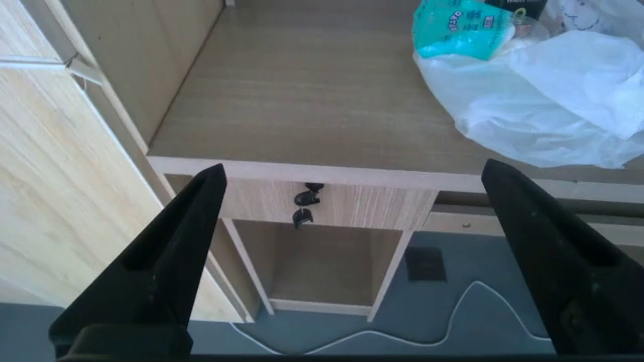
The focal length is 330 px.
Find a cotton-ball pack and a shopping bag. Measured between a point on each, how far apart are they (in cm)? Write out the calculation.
Cotton-ball pack: at (458, 29), depth: about 34.9 cm
Shopping bag: at (564, 101), depth: about 26.7 cm
Difference across the image: about 11.3 cm
Depth difference = 34.9 - 26.7 = 8.2 cm
Total distance = sqrt(difference across the image^2 + depth difference^2) = sqrt(11.3^2 + 8.2^2) = 14.0 cm
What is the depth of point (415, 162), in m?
0.33
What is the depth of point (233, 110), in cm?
37.4
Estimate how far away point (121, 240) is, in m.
0.49
